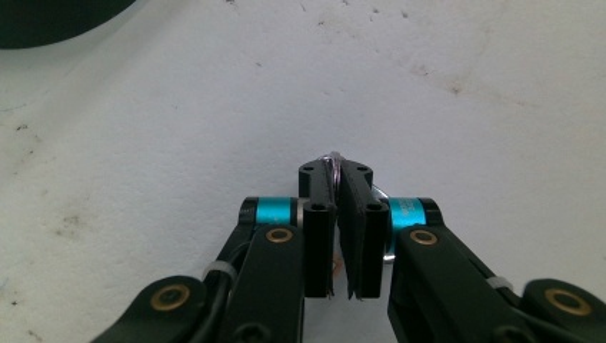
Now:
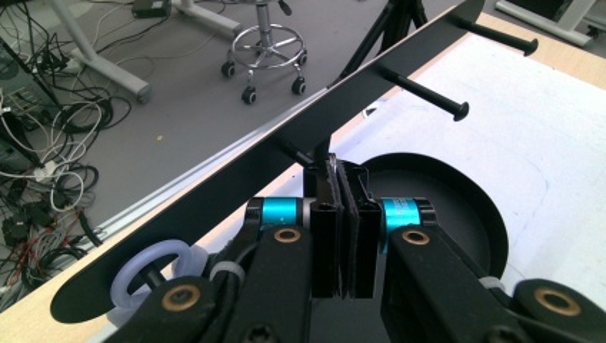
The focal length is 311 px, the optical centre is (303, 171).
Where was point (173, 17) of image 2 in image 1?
out of view
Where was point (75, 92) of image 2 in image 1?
out of view
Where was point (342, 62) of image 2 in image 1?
out of view
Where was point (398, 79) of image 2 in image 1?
moved
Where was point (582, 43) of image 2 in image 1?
out of view
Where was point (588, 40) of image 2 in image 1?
out of view
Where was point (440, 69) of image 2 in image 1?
out of view
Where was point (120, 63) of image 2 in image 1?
out of view
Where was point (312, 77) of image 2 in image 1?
out of view
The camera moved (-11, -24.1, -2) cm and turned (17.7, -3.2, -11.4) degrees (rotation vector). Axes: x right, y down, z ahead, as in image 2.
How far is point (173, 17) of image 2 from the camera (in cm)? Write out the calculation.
In image 1: out of view, so can't triangulate
Depth by eye ≈ 174.2 cm
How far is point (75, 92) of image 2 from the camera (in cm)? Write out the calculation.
In image 1: out of view, so can't triangulate
Depth by eye ≈ 135.8 cm
